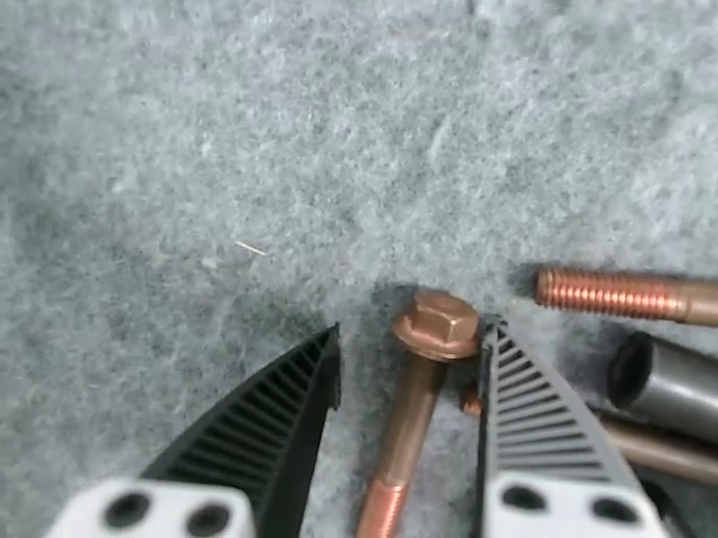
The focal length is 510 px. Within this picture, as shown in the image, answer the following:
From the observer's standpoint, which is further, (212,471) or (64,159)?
(64,159)

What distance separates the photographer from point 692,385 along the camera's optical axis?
107mm

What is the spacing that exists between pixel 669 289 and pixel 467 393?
0.049 meters

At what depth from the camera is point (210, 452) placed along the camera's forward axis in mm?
91

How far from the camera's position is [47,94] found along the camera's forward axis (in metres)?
0.111

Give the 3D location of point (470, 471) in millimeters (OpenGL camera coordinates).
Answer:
(28, -52, -129)

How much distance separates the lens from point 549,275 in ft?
0.365

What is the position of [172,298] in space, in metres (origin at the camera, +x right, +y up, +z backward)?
(-0.046, -0.007, -0.123)

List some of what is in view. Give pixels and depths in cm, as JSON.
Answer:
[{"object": "bolt", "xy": [410, 416], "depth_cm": 12.1}]

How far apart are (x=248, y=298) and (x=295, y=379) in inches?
0.92

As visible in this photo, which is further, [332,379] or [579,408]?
[332,379]

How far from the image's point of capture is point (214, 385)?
12.9cm

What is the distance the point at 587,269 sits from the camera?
112 millimetres

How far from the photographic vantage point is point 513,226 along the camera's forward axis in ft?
0.361

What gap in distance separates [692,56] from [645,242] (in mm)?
37

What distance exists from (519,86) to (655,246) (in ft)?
0.147

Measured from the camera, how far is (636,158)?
4.08 inches

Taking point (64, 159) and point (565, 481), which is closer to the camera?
point (565, 481)
